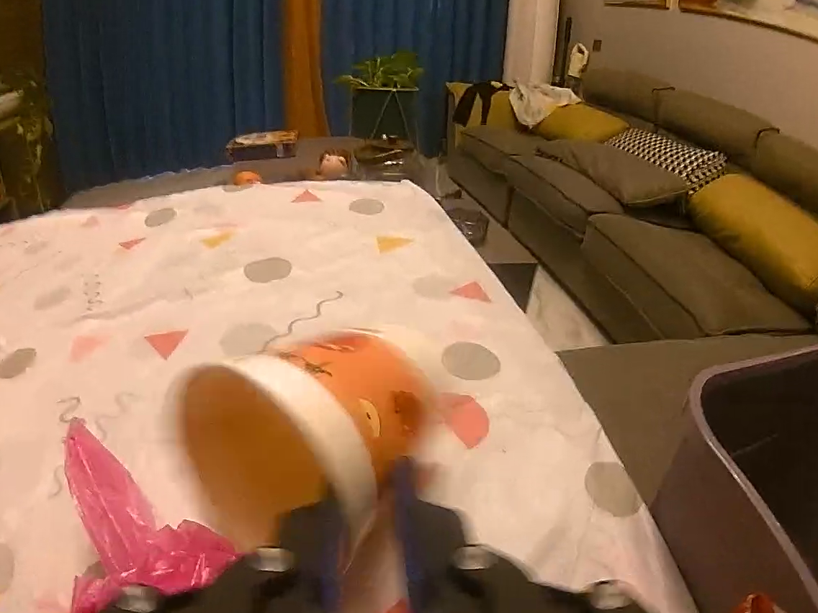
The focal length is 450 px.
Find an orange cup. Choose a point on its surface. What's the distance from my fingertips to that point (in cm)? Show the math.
Where the fingertips would meet: at (371, 489), depth: about 12.9 cm
Orange cup: at (289, 423), depth: about 9.9 cm
Ahead = object depth - fingertip depth = 9.9 - 12.9 = -3.0 cm
Right of the fingertips: about -1.9 cm
Down from the fingertips: about -2.4 cm
Distance = sqrt(ahead^2 + right^2 + down^2) = sqrt((-3.0)^2 + (-1.9)^2 + (-2.4)^2) = 4.3 cm
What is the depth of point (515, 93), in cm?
209.6
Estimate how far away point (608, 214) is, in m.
1.212
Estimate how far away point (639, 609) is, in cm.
6.0
